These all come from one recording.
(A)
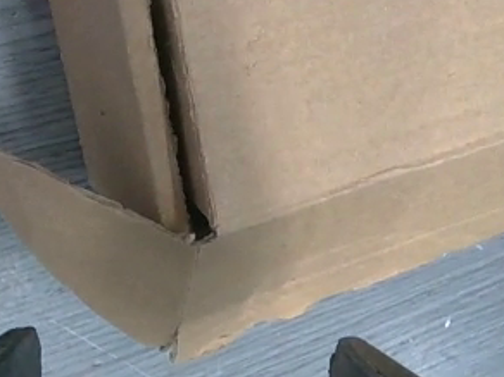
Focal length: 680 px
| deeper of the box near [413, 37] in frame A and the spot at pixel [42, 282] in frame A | spot at pixel [42, 282] in frame A |
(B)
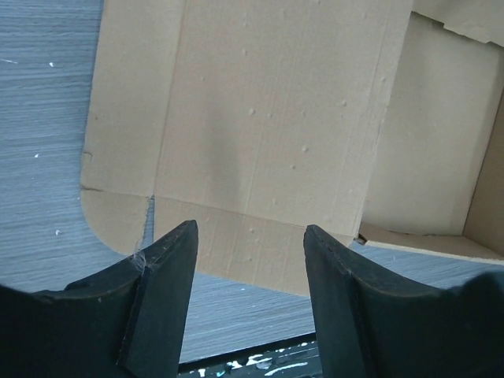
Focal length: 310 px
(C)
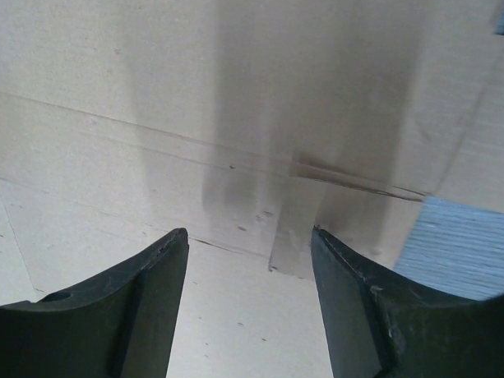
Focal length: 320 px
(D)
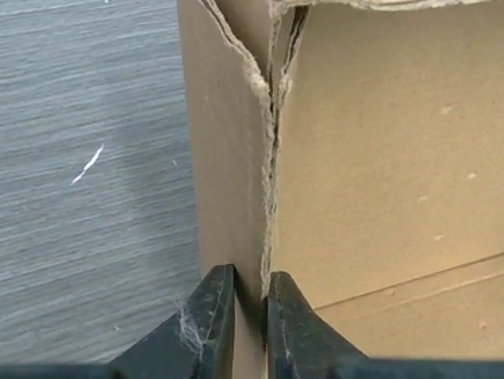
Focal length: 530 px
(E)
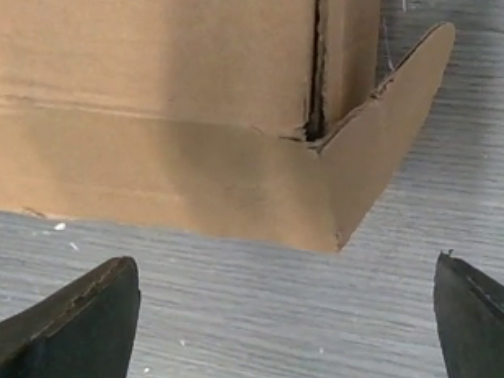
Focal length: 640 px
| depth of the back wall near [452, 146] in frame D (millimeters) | 214 |
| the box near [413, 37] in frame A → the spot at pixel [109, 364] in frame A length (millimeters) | 130 |
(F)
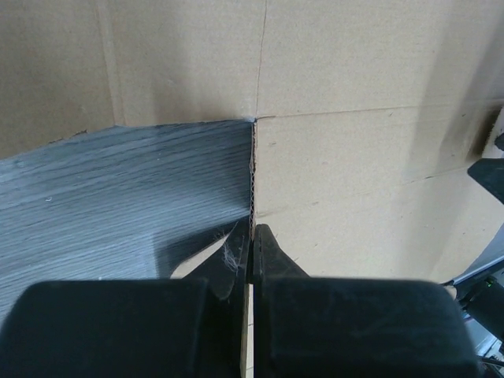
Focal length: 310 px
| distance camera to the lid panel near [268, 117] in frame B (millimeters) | 252 |
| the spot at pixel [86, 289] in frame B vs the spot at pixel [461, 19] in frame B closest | spot at pixel [86, 289] in frame B |
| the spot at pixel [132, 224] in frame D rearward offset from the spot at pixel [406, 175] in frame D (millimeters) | 40 |
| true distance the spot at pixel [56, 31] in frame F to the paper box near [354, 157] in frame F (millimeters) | 165 |
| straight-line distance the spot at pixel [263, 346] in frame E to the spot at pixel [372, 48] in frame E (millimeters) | 121 |
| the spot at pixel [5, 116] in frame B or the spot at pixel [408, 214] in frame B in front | spot at pixel [5, 116] in frame B |
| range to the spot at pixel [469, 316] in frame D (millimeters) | 275 |
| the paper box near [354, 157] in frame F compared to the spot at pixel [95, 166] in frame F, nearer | spot at pixel [95, 166] in frame F |
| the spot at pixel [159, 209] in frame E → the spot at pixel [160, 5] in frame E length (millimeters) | 58 |
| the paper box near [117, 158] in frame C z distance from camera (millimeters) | 176 |
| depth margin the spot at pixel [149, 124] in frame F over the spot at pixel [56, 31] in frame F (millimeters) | 29 |
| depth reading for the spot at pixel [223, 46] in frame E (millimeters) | 141 |
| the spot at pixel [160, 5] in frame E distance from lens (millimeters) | 143 |
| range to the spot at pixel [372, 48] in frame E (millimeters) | 183 |
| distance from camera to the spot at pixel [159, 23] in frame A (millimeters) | 119 |
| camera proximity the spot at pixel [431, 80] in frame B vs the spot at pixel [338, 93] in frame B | spot at pixel [338, 93] in frame B |
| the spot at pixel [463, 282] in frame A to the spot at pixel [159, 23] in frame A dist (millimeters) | 195 |
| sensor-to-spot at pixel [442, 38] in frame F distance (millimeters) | 176 |
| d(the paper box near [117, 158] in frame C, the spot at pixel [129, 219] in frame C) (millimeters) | 40 |
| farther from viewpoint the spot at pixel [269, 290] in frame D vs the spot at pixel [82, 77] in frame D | spot at pixel [82, 77] in frame D |
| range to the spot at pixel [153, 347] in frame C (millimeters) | 100 |
